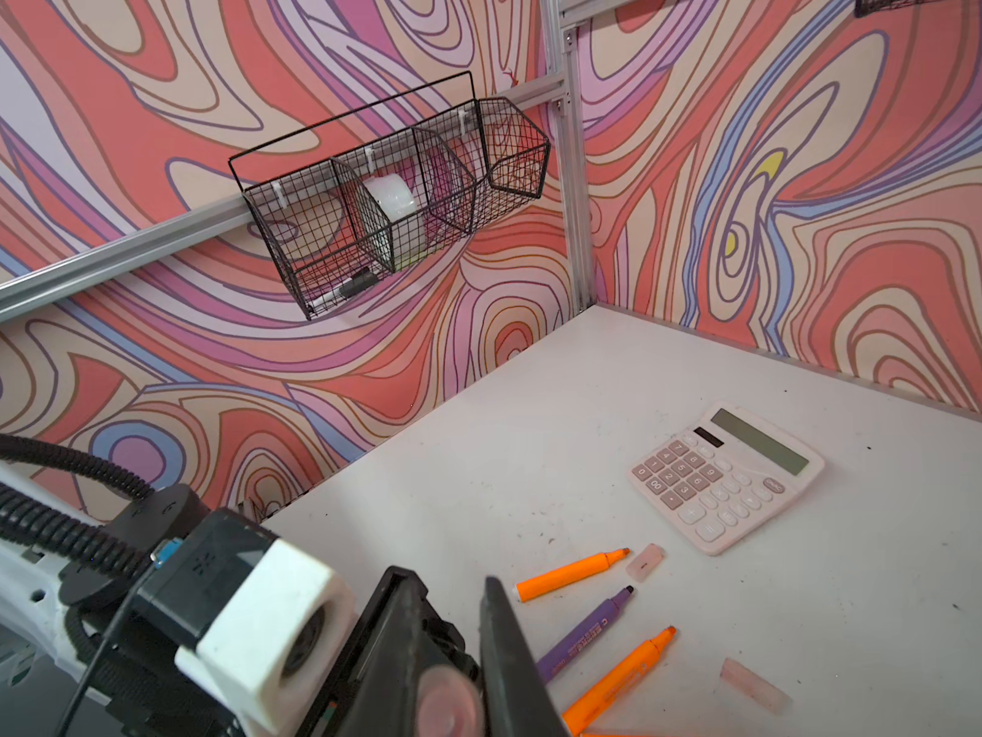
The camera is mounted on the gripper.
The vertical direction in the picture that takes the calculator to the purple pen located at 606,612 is down.
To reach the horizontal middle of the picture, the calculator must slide left.
